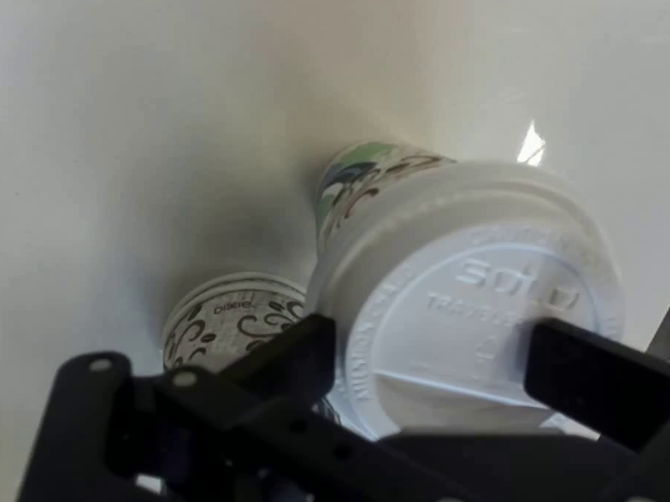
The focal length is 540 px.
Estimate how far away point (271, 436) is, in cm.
9.0
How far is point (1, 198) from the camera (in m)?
0.234
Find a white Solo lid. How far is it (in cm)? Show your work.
Pixel: (468, 255)
Edge pixels: (307, 304), (619, 290)
Size in the image = sqrt((619 - 307)**2 + (304 - 290)**2) = 312 px
Actual size ~ 7.9 cm
Depth = focal length * actual size / size in the image = 540 * 7.9 / 312 = 13.7 cm
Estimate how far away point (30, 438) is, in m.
0.286
